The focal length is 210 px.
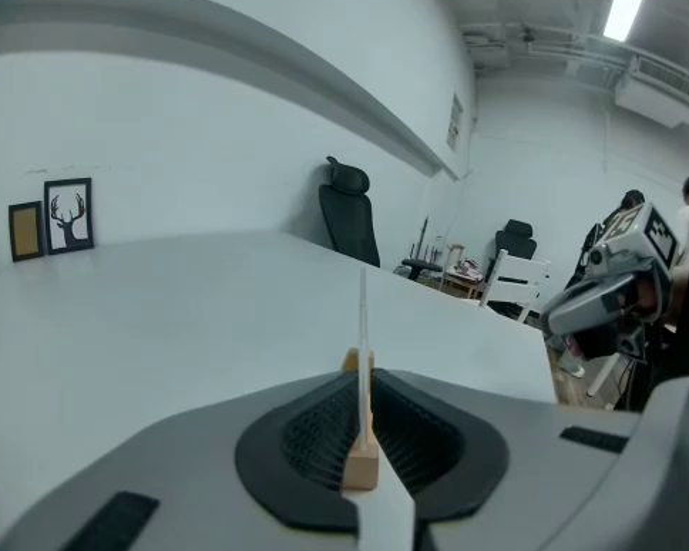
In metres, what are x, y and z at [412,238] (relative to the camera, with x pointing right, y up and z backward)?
(0.673, 0.373, -2.057)

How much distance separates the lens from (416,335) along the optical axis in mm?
327

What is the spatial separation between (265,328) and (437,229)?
2410 mm

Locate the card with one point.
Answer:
(365, 318)

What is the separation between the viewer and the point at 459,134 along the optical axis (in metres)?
1.820

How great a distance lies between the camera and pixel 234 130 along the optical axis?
0.633 meters

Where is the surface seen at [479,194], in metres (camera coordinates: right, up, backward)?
(1.599, 0.983, -2.185)

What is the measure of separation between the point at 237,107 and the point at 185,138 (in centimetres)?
20.9

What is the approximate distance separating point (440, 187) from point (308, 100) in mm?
1774

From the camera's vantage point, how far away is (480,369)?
0.257 meters

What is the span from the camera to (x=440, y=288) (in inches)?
78.21

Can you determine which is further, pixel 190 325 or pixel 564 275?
pixel 564 275

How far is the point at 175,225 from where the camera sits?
61.8cm

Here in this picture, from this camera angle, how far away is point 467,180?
2235 millimetres

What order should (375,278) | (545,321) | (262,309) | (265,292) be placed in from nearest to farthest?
(545,321) → (262,309) → (265,292) → (375,278)

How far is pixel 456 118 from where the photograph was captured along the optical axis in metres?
1.679

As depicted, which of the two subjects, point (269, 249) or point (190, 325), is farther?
point (269, 249)

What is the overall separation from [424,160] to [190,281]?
1991 mm
